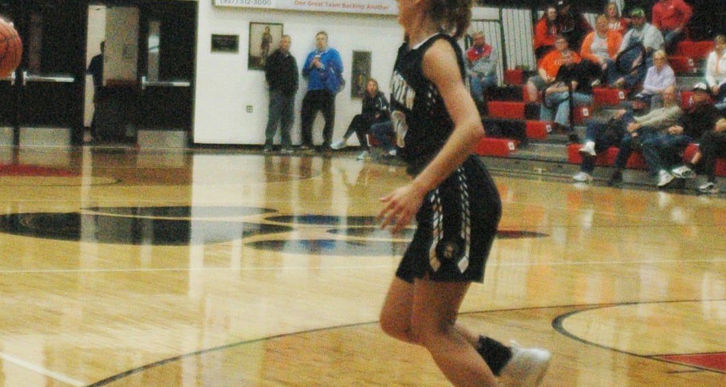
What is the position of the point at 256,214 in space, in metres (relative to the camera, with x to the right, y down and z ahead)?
(-0.89, 0.17, 11.15)

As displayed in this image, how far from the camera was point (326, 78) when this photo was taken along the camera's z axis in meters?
20.5

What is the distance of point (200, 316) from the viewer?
6367mm

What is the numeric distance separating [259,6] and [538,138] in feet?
17.5

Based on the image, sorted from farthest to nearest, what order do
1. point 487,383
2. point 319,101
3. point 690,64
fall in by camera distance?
point 319,101, point 690,64, point 487,383

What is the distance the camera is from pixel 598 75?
1768 centimetres

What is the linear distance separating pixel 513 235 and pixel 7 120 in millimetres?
11787

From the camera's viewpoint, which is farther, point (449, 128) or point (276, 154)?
point (276, 154)

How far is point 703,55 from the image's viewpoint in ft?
58.1

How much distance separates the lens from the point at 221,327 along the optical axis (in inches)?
240

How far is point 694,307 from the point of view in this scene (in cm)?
702

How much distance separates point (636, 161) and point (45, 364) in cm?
1183

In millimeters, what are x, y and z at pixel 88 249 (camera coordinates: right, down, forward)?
(-1762, 359, 8634)

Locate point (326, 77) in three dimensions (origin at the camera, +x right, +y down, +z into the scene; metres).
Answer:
(-0.56, -1.79, 20.47)

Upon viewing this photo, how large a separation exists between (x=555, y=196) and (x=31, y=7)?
970 cm

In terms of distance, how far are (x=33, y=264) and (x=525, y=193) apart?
7.14 m

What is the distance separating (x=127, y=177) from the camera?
14505 millimetres

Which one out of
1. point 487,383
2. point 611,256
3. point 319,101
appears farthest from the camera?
point 319,101

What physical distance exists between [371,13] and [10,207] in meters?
11.2

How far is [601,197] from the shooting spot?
1380cm

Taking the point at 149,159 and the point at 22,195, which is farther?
the point at 149,159

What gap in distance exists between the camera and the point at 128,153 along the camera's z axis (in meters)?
19.1

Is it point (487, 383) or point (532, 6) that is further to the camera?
point (532, 6)
